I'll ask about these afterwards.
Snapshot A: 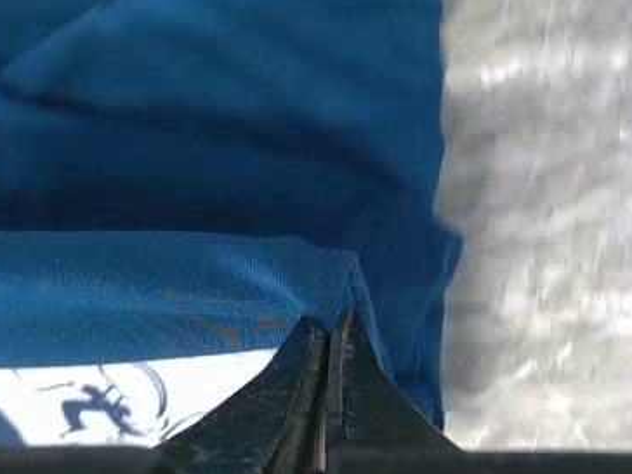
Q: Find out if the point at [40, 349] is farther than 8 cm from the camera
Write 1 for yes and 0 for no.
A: 1
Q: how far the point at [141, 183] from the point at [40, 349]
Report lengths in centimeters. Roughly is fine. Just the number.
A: 8
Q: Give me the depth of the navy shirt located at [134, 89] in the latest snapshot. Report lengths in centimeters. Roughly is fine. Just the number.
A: 21
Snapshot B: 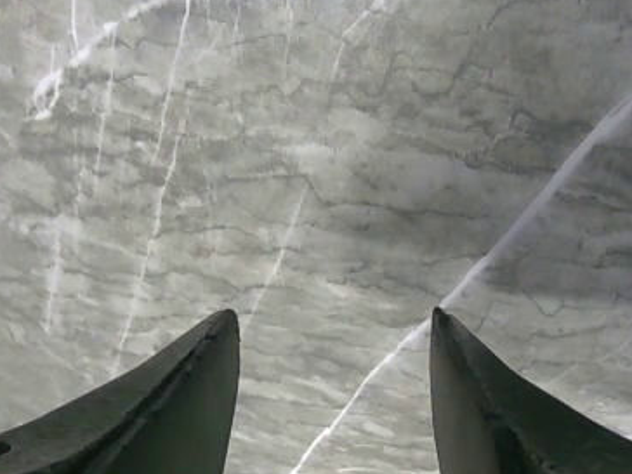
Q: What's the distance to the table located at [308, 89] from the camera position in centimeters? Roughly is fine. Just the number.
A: 14
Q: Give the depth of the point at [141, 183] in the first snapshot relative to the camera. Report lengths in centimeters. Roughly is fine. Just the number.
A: 23
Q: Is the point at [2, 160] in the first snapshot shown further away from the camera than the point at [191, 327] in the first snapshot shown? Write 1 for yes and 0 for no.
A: 1
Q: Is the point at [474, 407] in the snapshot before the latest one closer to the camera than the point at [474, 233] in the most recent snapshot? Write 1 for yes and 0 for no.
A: 0
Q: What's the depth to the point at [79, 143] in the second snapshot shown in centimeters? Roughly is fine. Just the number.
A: 18
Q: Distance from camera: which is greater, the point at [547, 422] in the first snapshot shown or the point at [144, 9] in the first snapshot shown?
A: point at [547, 422] in the first snapshot shown
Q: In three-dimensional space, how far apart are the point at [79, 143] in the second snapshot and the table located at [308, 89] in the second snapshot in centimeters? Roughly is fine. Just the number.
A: 7
